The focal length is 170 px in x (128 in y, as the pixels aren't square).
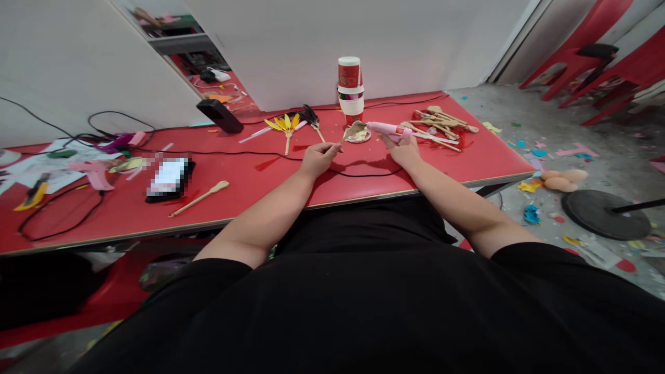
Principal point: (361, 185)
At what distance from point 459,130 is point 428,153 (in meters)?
0.168

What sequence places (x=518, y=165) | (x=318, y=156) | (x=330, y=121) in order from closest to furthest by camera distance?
(x=318, y=156)
(x=518, y=165)
(x=330, y=121)

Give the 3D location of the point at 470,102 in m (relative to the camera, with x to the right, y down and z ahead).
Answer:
(1.211, -1.225, 1.884)

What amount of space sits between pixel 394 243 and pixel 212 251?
293 mm

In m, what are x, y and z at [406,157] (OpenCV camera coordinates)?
(0.105, -0.091, 0.404)

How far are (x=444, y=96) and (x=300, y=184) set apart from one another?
29.32 inches

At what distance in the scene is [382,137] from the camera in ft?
1.385

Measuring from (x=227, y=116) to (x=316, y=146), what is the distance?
40.4cm

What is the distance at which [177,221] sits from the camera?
1.379 feet

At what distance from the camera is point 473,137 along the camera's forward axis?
0.539 metres

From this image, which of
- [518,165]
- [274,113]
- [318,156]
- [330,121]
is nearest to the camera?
[318,156]

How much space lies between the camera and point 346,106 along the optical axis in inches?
20.04

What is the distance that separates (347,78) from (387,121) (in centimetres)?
21.8

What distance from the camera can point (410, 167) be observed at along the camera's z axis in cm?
40.5

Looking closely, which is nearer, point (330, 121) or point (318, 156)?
point (318, 156)

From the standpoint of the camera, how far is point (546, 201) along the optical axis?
3.827 ft

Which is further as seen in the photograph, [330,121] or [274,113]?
[274,113]

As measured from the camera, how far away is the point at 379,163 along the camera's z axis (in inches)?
19.24

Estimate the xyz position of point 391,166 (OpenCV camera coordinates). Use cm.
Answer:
(8.3, -7.3, 48.0)

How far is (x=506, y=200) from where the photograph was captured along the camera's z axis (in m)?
1.181

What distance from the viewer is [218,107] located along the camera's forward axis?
1.726ft

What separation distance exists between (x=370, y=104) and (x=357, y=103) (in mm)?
196
